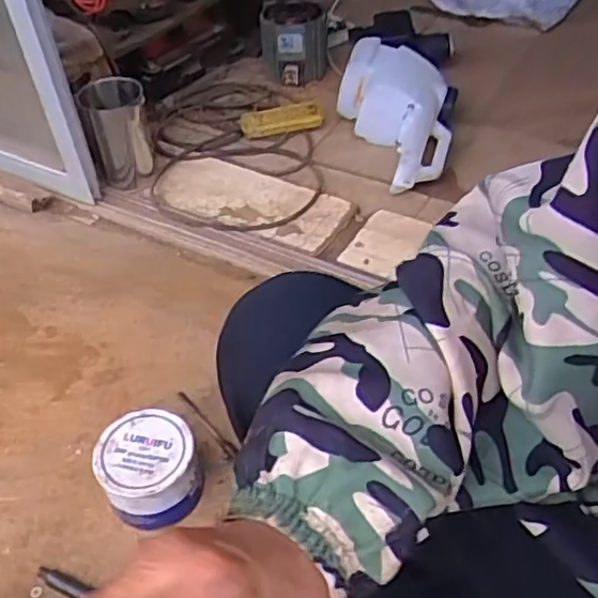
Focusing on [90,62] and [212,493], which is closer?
[212,493]

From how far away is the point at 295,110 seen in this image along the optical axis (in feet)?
5.569

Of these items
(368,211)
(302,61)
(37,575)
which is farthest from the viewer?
(302,61)

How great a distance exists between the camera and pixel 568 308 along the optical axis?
1.148 ft

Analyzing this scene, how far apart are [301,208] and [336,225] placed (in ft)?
0.338

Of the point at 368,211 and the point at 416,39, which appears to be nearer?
the point at 368,211

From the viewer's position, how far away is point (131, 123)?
147.5cm

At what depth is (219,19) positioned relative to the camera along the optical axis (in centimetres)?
185.9

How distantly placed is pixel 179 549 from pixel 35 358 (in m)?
0.904

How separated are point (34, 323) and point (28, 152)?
60.7cm

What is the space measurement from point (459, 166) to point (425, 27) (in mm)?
531

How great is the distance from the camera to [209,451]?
3.111 feet

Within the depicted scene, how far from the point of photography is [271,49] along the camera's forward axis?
5.757 feet

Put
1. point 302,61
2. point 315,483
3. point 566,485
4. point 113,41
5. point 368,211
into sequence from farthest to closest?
1. point 302,61
2. point 113,41
3. point 368,211
4. point 566,485
5. point 315,483

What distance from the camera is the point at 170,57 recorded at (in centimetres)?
177.3

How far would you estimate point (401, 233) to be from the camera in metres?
1.372

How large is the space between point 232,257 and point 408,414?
3.307 ft

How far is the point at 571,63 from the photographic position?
5.938 ft

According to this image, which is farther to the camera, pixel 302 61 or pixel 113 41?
pixel 302 61

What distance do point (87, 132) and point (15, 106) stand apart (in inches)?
7.19

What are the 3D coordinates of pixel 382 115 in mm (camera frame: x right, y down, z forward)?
(182, -402, 1483)

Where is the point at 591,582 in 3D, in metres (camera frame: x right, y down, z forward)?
(0.160, 0.155, 0.371)

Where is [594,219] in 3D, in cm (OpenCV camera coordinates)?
(14.1, -3.8, 32.6)
